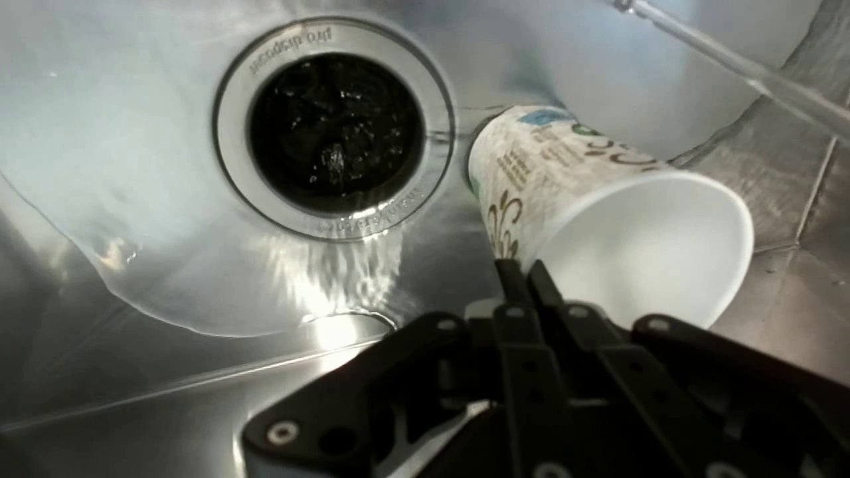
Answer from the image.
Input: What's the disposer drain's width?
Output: about 0.12 meters
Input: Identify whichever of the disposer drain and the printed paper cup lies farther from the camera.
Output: the disposer drain
